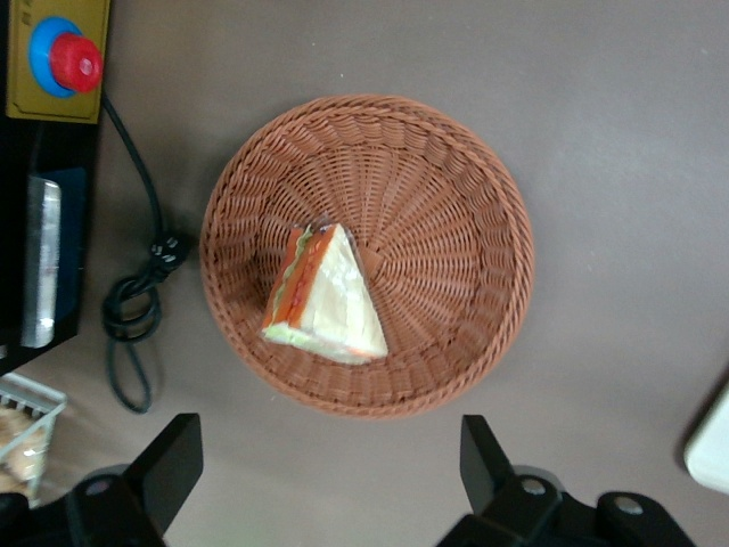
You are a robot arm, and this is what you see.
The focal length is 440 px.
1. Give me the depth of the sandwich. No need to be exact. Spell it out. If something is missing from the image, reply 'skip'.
Thirty-four centimetres.
